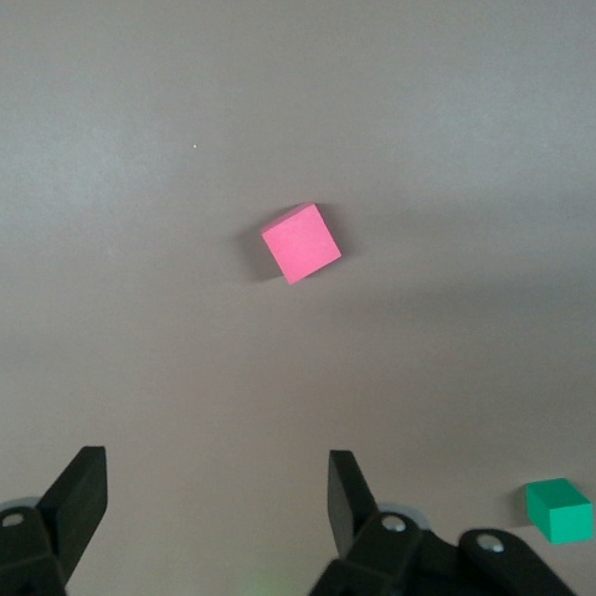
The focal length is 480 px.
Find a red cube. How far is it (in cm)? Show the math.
Position in the image: (301, 245)
Edges: (284, 212), (317, 271)
Size in pixels = √((317 − 284)² + (271 − 212)²) = 68 px
Real size ≈ 6.6 cm
Distance = focal length × real size ÷ size in pixels = 480 × 6.6 ÷ 68 = 46.6 cm
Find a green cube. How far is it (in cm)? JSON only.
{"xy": [558, 510], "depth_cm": 55.4}
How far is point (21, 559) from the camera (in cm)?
9.2
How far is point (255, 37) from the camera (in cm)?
48.2
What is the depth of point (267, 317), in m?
0.550
